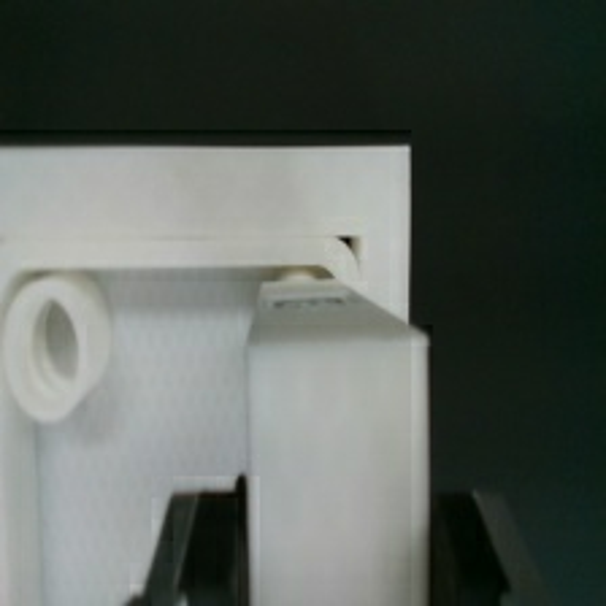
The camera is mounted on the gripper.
Q1. Taking depth into account, what's the distance between the surface at (572, 298) and the surface at (206, 117)? Give it in centimetres.
A1. about 18.2 centimetres

Q2. How far away does the surface at (206, 117) sit from the point where this was shot? Give it in centimetres.
A2. about 19.4 centimetres

Q3. Straight-line distance, the surface at (482, 453) to the surface at (312, 104)? Give it in centimetres.
A3. about 12.8 centimetres

Q4. So how far away from us is the surface at (244, 74) in this picture? Give it in centimetres.
A4. about 19.4 centimetres

Q5. what depth is the surface at (312, 104) at
Give it in centimetres.
A5. about 19.6 centimetres

Q6. Measure the straight-line distance from the surface at (247, 33) to the surface at (244, 74). Give it in centimetres.
A6. about 1.0 centimetres

Q7. Say the depth of the surface at (482, 453). Give it in centimetres.
A7. about 21.4 centimetres

Q8. Say the depth of the surface at (507, 133). Give it in centimetres.
A8. about 20.3 centimetres

